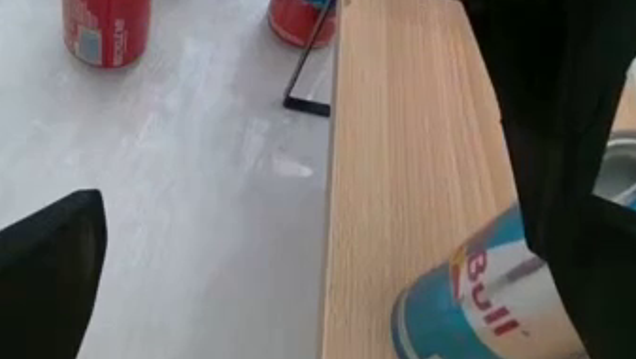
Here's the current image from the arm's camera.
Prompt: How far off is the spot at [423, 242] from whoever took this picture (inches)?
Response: Roughly 11.9 in.

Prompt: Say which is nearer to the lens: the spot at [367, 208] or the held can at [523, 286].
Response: The held can at [523, 286].

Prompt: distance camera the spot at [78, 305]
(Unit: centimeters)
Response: Roughly 9.3 cm.

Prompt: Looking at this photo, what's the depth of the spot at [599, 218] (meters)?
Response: Roughly 0.098 m.

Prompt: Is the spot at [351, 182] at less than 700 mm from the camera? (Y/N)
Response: Y.

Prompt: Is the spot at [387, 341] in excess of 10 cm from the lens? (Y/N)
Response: Y.

